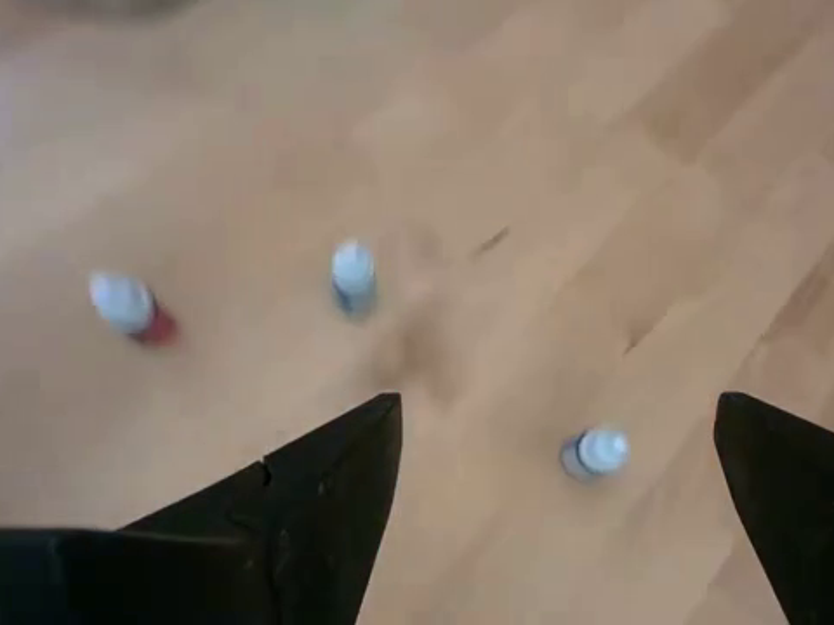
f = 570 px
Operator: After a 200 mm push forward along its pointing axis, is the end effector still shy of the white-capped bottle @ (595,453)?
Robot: nope
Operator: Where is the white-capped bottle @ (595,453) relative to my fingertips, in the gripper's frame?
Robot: right by 3.2 cm, down by 7.2 cm, forward by 9.7 cm
